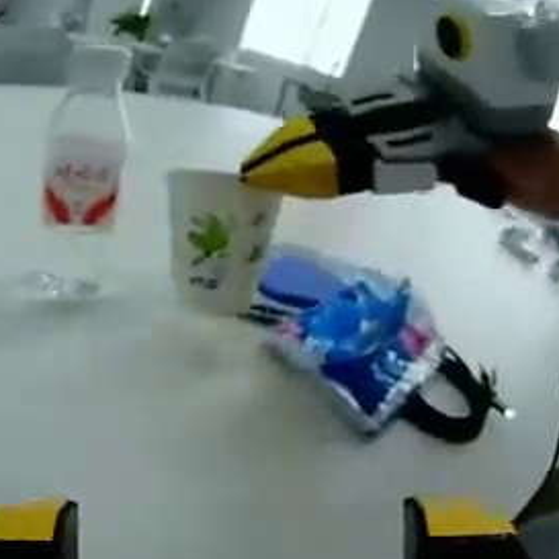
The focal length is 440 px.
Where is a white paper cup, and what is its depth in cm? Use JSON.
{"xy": [222, 220], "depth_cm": 24.1}
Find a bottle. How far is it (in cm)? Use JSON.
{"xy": [87, 127], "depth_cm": 22.9}
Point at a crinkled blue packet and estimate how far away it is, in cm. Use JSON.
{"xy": [373, 342], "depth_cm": 30.8}
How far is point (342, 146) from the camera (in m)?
0.203
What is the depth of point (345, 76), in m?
2.898
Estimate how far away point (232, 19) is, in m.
3.939
